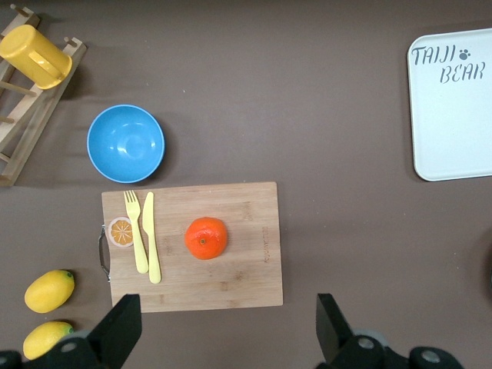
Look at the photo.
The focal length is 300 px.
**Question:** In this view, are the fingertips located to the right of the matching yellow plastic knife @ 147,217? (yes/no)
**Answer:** Yes.

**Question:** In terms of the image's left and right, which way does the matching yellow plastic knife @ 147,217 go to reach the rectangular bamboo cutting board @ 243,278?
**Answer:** Right.

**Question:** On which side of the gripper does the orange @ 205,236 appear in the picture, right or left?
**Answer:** Left.

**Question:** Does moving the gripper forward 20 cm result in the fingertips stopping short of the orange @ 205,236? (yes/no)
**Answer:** Yes.

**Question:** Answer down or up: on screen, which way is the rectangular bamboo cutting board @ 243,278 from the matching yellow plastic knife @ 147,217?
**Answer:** Down.

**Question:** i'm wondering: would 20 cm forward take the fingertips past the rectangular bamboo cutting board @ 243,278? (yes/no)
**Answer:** No.

